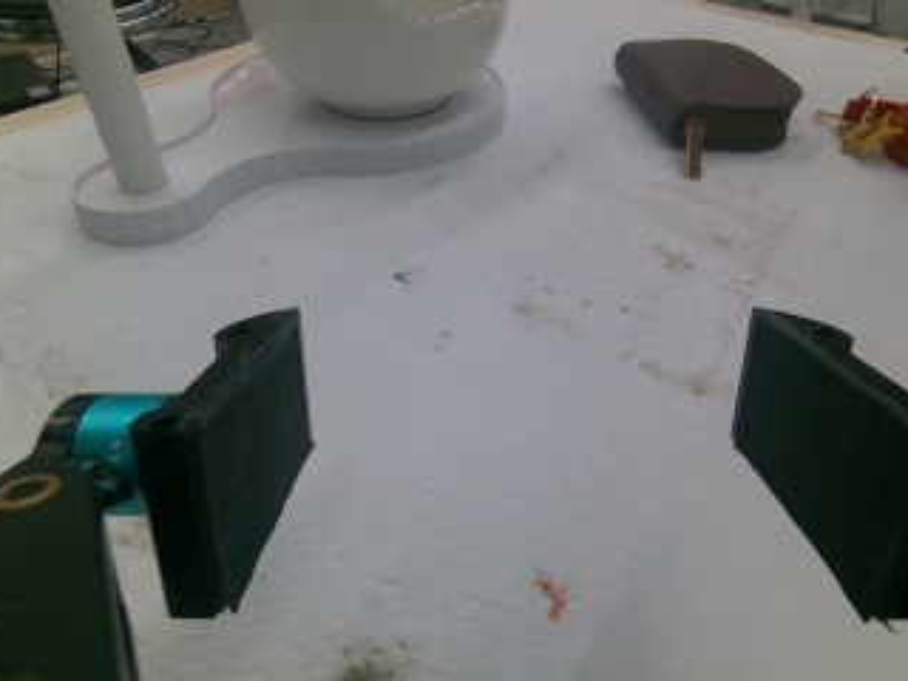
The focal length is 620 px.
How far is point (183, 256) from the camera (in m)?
0.253
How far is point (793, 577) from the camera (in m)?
0.160
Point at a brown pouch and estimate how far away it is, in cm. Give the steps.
Location: (690, 78)
Edge pixels: (631, 95), (801, 95)
Span in the image = 801 - 631 = 170 px
Physical span ≈ 9.4 cm
Distance from the camera = focal length × physical span / span in the image = 620 × 9.4 / 170 = 34.3 cm
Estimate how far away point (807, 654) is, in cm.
14.6
